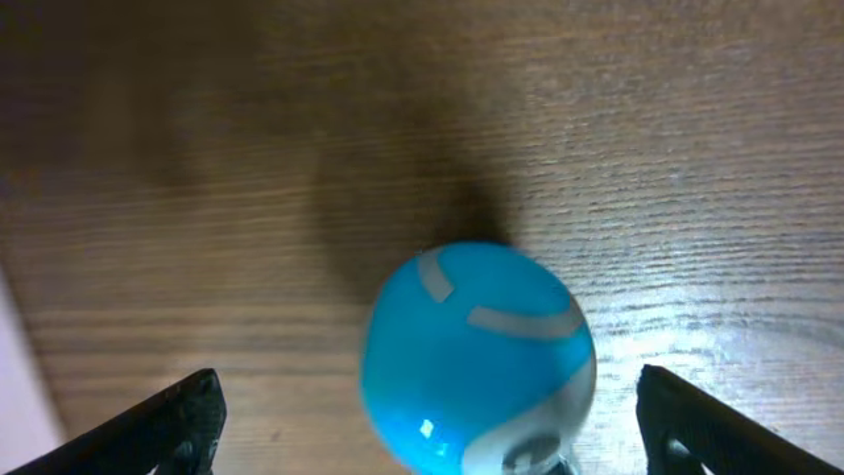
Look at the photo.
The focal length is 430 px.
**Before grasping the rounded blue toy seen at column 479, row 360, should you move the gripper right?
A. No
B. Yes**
B

